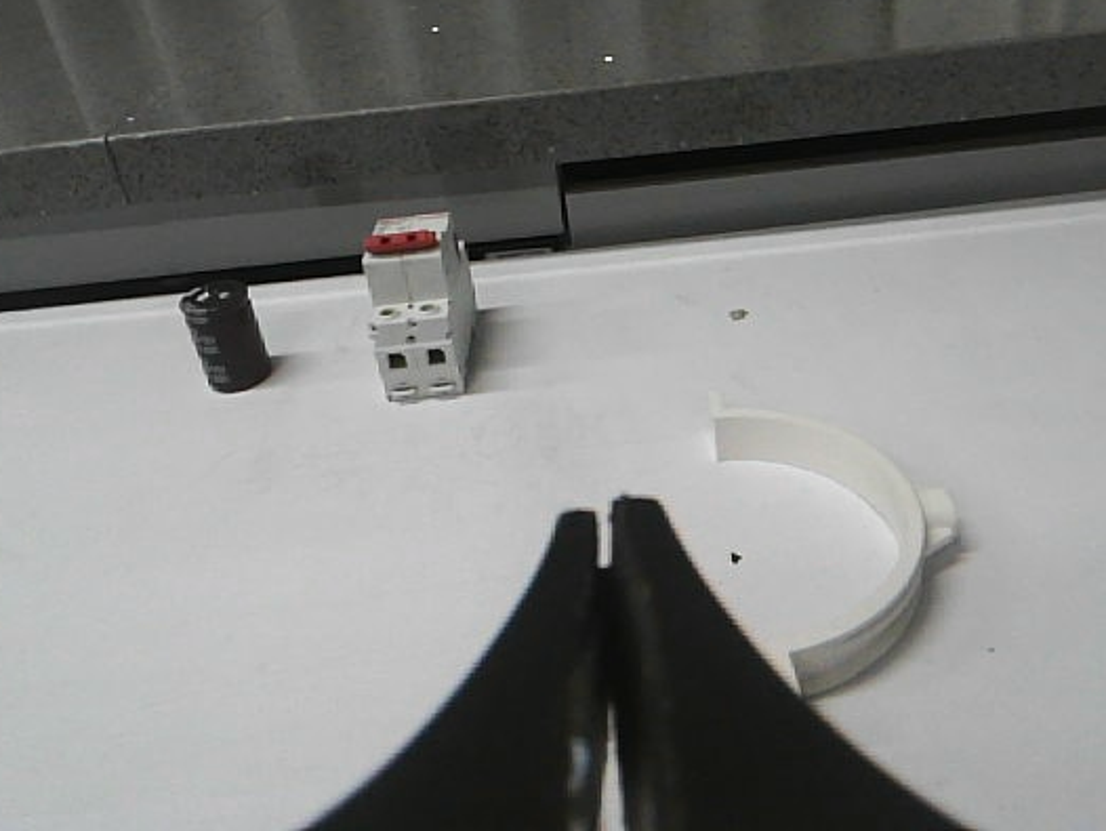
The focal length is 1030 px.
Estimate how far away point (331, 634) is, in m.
0.354
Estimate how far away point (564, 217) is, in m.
0.581
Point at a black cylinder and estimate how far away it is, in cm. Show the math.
Pixel: (217, 310)
Endpoints: (209, 285), (247, 388)
Size in pixels = √((247 − 209)² + (388 − 285)²) = 110 px
True size ≈ 5.2 cm
Depth = focal length × true size / size in pixels = 1030 × 5.2 / 110 = 48.7 cm
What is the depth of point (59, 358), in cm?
54.9
